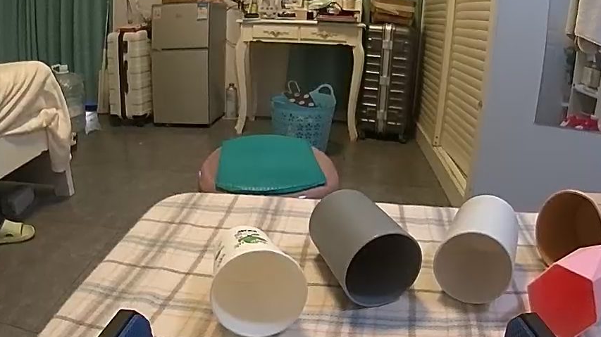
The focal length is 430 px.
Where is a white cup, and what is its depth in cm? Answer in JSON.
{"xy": [256, 281], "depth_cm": 30.5}
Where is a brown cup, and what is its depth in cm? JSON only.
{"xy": [583, 221], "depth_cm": 45.0}
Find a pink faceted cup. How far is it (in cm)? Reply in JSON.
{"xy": [573, 292], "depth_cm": 29.7}
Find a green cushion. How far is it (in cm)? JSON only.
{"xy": [269, 167], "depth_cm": 77.2}
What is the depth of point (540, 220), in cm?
43.3
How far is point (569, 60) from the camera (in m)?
1.339
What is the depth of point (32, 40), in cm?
290.6
